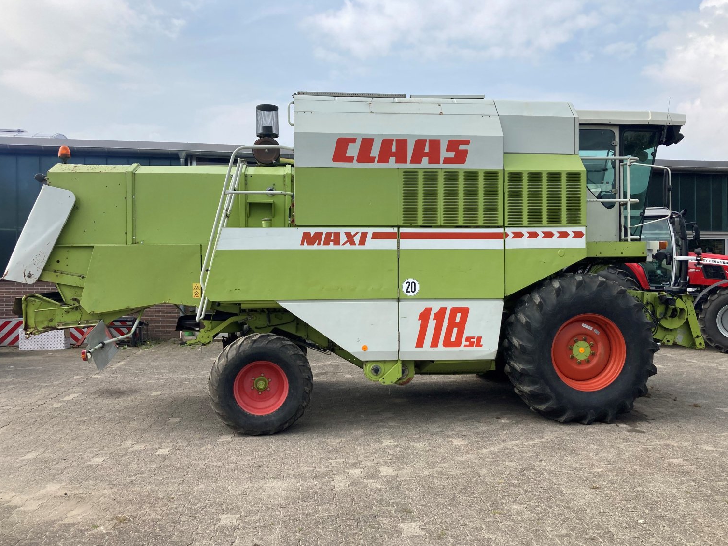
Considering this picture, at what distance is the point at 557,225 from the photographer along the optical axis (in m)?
5.90

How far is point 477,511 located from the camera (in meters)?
3.90

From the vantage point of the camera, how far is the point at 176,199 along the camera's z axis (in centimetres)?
617

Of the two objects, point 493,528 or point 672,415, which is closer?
point 493,528

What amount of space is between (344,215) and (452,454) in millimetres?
2507

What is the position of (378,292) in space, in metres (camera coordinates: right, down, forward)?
(0.15, 0.20, 5.69)

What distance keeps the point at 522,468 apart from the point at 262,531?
2.25m

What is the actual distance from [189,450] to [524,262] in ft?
12.5

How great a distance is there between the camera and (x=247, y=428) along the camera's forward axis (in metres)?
5.55

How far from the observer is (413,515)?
3.85 m

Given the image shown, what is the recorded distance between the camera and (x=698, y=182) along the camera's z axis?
16.0m

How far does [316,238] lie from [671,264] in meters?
8.87

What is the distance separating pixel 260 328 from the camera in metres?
6.04

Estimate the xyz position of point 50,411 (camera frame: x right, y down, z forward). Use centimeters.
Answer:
(-380, 168, 674)

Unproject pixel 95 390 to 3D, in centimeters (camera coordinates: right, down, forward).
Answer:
(-378, 166, 785)

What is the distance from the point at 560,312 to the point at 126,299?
447 centimetres

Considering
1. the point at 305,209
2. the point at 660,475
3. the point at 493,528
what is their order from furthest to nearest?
the point at 305,209 > the point at 660,475 > the point at 493,528

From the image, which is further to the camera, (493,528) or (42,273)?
(42,273)

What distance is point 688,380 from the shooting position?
8203 millimetres

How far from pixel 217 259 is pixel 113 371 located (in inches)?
202

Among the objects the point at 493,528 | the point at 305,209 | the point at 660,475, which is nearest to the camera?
the point at 493,528

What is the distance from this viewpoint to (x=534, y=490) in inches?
167

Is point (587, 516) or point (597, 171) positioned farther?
point (597, 171)
